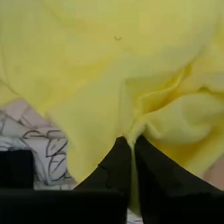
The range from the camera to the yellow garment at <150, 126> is 11.5 centimeters.
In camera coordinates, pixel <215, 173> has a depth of 23.2 centimeters.
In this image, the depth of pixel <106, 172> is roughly 6.8 centimeters.
